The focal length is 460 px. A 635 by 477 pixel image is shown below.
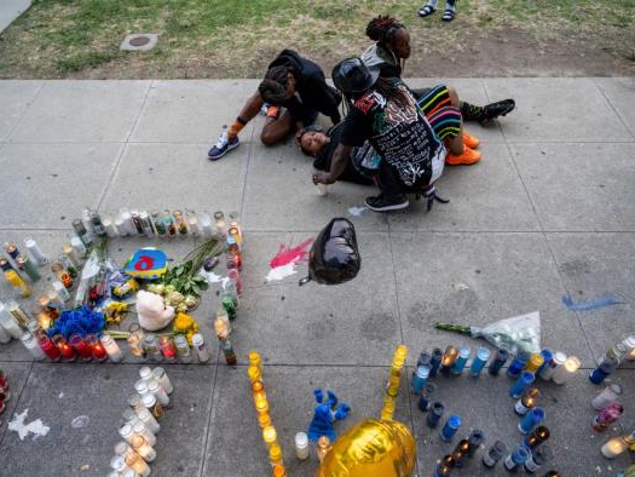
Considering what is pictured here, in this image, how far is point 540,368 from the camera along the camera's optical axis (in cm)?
316

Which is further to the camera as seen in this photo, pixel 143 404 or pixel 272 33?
pixel 272 33

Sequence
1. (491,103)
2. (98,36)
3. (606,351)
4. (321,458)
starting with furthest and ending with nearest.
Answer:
(98,36)
(491,103)
(606,351)
(321,458)

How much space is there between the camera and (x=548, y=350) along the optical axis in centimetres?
318

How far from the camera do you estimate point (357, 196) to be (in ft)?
15.0

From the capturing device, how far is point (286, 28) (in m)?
7.11

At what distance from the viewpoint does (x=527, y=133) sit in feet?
17.2

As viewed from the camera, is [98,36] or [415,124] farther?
[98,36]

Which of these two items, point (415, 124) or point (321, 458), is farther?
point (415, 124)

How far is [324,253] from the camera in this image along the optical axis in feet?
9.19

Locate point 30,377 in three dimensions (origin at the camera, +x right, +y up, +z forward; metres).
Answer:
(-2.04, -0.99, 3.27)

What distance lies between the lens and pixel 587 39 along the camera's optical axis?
21.9 ft

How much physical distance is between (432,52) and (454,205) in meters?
3.09

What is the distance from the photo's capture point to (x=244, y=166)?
4.92 meters

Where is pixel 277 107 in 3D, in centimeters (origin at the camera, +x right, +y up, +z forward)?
(-45, 148, 523)

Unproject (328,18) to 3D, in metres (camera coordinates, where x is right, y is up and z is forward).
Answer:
(0.17, 3.46, 7.32)

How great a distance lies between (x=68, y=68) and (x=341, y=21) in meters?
4.07

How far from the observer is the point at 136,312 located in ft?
11.9

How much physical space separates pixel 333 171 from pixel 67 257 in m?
2.38

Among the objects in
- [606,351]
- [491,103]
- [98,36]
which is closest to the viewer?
[606,351]

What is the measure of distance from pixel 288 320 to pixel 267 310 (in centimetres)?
19

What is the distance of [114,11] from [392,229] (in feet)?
20.8

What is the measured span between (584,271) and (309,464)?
107 inches
